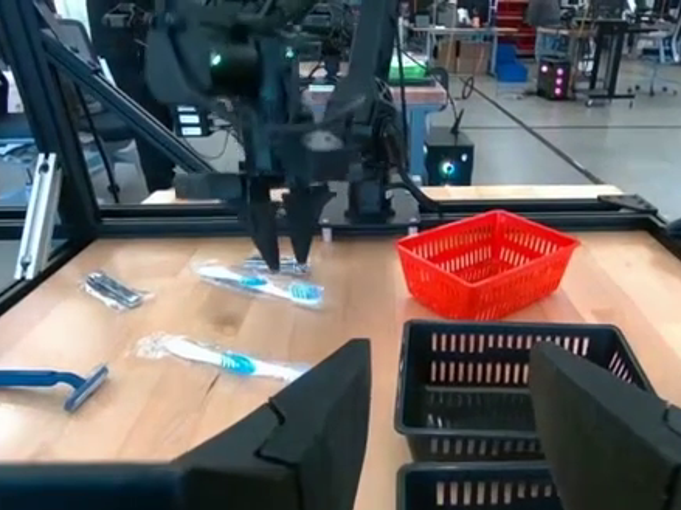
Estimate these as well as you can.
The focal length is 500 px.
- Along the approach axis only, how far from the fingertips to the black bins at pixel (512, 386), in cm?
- About 23.1 cm.
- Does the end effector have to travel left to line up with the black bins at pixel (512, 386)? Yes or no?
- No
